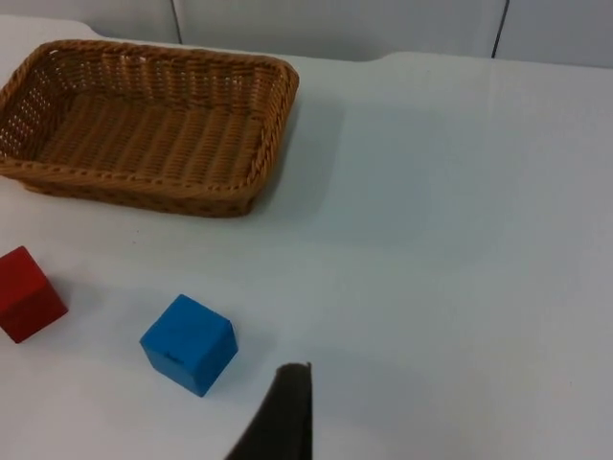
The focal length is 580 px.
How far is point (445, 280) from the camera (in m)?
0.52
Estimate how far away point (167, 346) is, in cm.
43.2
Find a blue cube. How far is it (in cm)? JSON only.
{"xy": [190, 344], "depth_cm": 43.2}
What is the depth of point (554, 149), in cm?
61.3
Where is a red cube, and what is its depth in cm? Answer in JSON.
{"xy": [27, 293], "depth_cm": 46.3}
